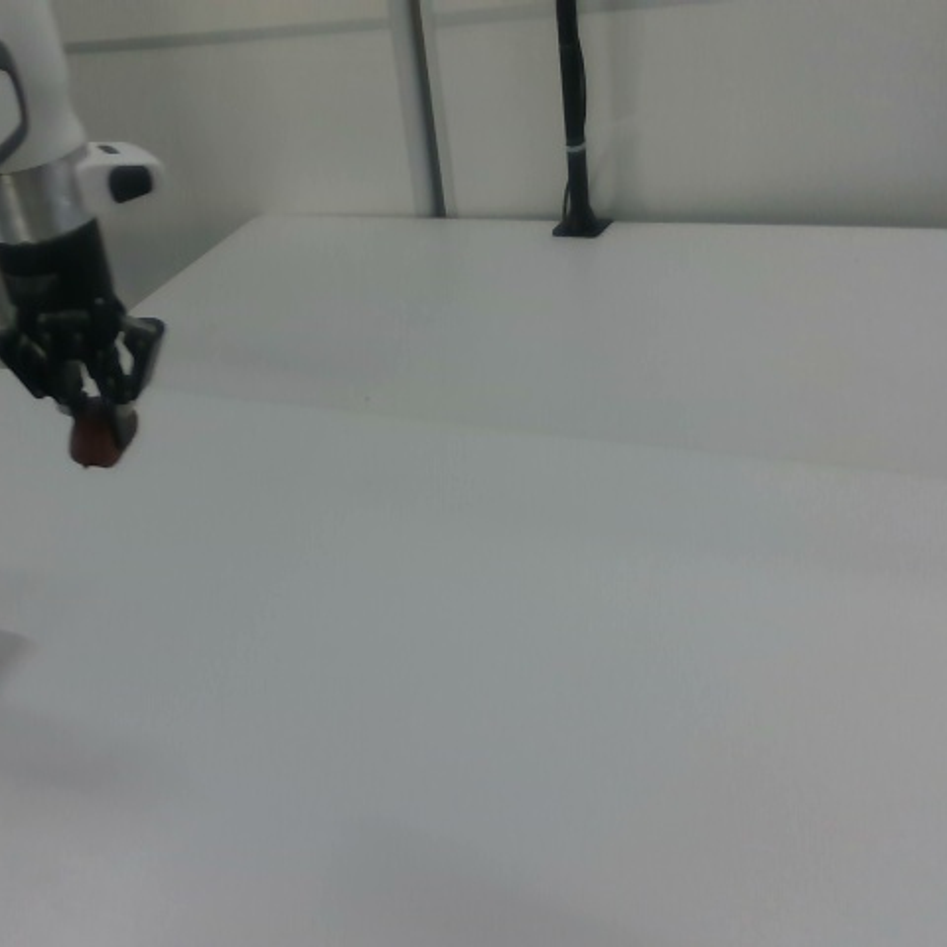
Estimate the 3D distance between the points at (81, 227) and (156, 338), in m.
0.093
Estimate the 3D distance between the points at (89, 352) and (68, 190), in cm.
12.4
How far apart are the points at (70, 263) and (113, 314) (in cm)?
5.2
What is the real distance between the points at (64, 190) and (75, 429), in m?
0.201
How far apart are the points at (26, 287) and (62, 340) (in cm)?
6.1
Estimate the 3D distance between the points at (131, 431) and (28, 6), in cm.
31.0
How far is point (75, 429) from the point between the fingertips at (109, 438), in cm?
2.7
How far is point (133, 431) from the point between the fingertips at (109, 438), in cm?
2.8
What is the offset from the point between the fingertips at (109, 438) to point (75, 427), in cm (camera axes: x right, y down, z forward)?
-2.3, -0.9, -1.3
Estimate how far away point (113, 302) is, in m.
0.856
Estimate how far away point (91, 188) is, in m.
0.801
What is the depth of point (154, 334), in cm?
86.0
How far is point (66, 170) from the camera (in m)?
0.785
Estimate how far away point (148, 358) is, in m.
0.866
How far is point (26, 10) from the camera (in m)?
0.738
